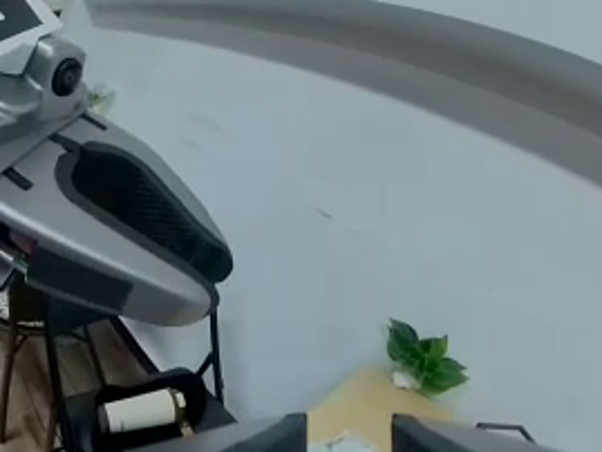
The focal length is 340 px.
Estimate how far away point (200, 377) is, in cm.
89.3
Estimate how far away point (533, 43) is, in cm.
52.2
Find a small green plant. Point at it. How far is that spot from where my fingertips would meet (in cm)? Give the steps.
Where the fingertips would meet: at (327, 411), depth ≈ 10.7 cm
Small green plant: at (424, 365), depth ≈ 71.1 cm
Forward = object depth - fingertip depth = 71.1 - 10.7 = 60.4 cm
Right of the fingertips ≈ 17.3 cm
Down from the fingertips ≈ 19.5 cm
Straight-line distance = sqrt(forward^2 + right^2 + down^2) = sqrt(60.4^2 + 17.3^2 + 19.5^2) = 65.8 cm
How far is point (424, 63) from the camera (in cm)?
76.8
